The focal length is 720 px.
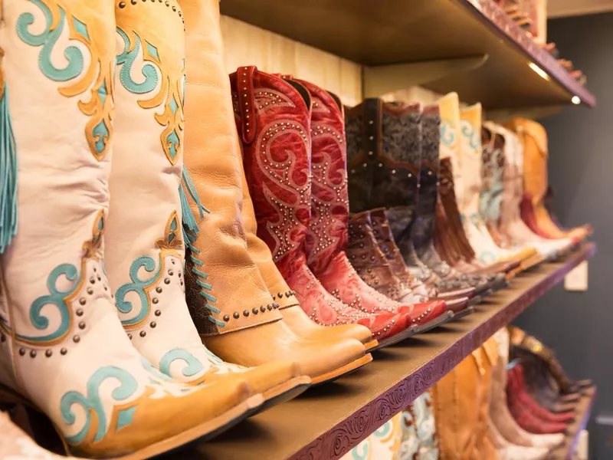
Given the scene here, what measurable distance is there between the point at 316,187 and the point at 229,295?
0.37m

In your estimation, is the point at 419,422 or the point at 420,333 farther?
the point at 419,422

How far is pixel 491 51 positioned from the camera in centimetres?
177

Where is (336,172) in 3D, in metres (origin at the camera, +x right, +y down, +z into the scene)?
(0.05, -0.09, 1.08)

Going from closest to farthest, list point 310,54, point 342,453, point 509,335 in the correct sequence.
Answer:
point 342,453 → point 310,54 → point 509,335

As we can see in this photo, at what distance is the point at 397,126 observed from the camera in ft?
4.42

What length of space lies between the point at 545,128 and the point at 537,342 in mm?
1192

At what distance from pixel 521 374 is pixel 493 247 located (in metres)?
0.80

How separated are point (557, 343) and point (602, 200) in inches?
29.0

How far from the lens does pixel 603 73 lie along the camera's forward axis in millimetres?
3422

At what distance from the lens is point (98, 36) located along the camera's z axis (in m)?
0.56

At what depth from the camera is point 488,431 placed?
2.05 meters

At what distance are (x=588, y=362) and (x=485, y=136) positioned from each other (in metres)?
1.92

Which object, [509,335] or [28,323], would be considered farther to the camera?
[509,335]

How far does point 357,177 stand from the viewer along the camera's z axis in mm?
1340

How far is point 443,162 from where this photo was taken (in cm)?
170

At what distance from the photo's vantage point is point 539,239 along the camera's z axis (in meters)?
2.44

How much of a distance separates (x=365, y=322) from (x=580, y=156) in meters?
2.85

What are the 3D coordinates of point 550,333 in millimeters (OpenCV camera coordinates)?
(1223, 520, 3604)

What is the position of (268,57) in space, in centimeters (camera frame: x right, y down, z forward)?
(-8, -34, 143)

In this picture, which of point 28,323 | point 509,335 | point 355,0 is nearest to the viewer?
point 28,323

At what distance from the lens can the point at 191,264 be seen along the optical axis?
2.39 ft

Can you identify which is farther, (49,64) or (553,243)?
(553,243)
